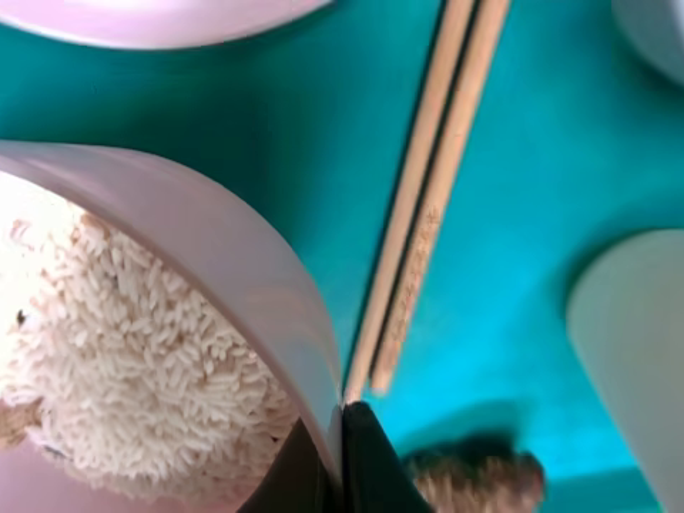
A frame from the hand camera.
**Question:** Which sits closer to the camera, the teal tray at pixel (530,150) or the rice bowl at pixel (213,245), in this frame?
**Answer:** rice bowl

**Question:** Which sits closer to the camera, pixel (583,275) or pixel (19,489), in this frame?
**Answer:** pixel (19,489)

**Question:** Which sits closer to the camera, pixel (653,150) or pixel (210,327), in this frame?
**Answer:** pixel (210,327)

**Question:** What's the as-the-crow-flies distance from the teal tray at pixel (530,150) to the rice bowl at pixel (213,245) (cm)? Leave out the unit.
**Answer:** 10.6

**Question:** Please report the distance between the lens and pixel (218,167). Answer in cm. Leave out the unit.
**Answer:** 14.1

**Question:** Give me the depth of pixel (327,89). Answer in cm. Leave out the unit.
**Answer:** 13.1

